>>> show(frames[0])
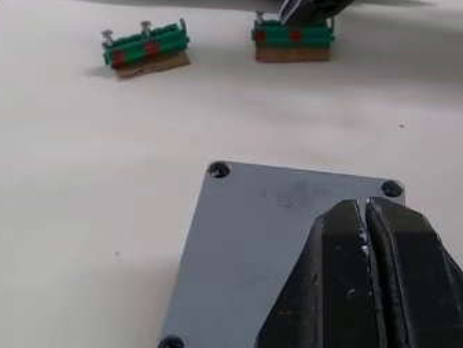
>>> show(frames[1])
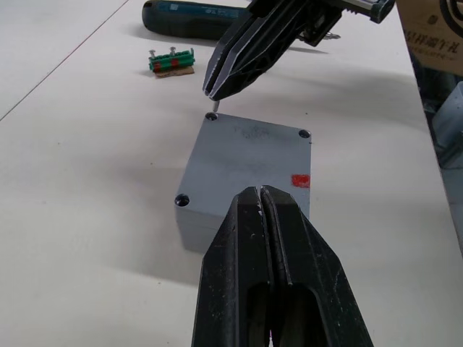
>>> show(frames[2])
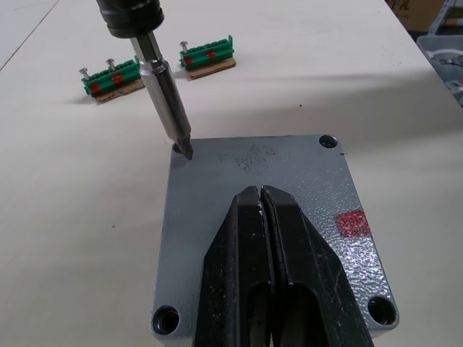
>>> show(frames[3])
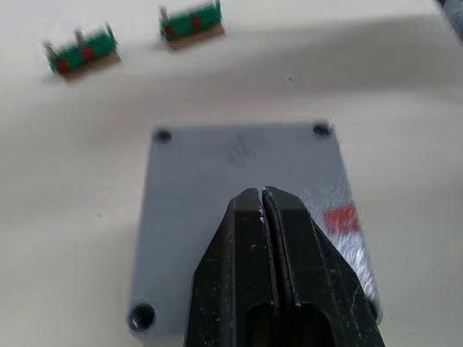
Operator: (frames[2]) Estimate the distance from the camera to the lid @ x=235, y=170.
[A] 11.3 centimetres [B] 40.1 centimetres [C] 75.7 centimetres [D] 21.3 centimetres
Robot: A
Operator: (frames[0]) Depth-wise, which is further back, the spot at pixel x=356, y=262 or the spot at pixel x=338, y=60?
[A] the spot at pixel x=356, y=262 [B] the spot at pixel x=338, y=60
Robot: B
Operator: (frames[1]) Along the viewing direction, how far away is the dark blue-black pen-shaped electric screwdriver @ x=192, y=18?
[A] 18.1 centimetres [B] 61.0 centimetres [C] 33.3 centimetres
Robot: C
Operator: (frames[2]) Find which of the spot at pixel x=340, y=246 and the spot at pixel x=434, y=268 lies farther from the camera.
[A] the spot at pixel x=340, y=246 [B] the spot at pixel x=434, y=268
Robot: B
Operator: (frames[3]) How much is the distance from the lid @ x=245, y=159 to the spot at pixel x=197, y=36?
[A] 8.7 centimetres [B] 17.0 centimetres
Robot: B
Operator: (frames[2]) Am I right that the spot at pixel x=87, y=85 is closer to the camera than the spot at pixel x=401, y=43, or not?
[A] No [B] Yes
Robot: B
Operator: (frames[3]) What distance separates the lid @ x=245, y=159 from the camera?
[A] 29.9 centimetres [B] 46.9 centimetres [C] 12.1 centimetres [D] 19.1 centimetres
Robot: C
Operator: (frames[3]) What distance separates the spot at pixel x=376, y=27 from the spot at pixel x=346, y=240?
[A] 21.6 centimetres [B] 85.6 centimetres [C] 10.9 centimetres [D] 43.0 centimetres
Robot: A
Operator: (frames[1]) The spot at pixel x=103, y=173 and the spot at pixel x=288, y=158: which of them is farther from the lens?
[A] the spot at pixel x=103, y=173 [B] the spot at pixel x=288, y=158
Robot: A
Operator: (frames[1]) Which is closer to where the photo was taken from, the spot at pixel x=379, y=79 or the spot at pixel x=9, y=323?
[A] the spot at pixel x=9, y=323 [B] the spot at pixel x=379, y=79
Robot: A
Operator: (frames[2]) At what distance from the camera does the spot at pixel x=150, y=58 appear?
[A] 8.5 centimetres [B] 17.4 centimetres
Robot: A
